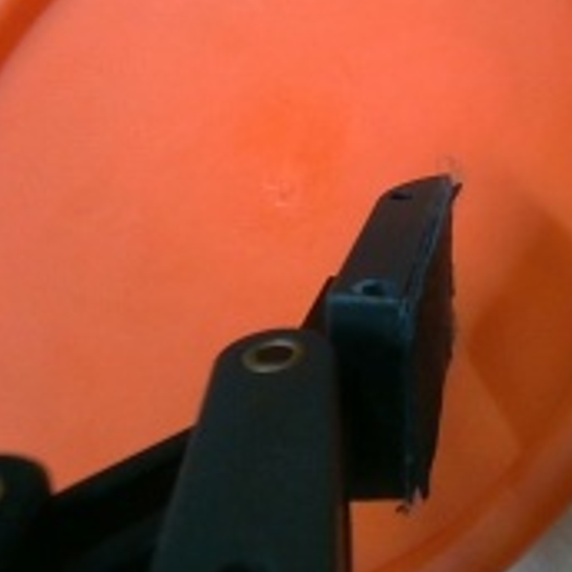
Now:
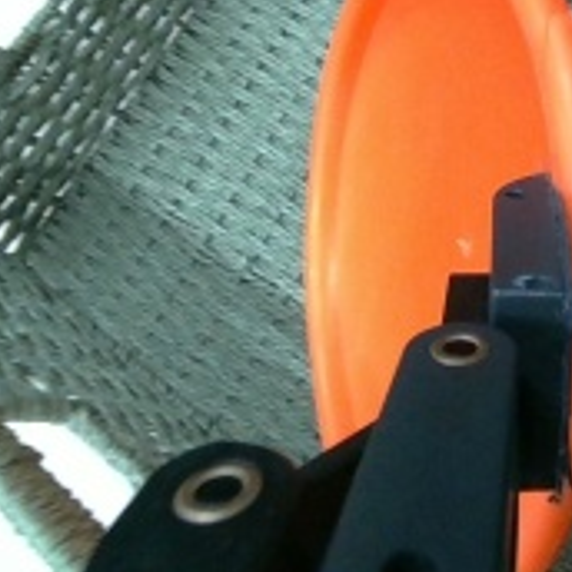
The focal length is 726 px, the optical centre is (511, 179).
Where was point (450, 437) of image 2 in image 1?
on the gripper
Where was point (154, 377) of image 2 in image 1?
out of view
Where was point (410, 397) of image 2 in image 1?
on the gripper
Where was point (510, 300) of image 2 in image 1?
on the gripper
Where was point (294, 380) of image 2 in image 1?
out of view
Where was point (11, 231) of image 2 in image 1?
out of view
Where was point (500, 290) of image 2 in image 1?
on the gripper
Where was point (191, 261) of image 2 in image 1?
out of view
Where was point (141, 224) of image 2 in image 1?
out of view
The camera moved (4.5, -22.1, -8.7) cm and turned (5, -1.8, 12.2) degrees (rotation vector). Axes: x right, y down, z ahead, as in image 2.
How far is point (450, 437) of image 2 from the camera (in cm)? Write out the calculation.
Match in image 1: it moves with the camera, so can't triangulate
Estimated depth: about 5.8 cm
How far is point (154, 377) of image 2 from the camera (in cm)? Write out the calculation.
Match in image 1: out of view, so can't triangulate
Estimated depth: about 30.4 cm
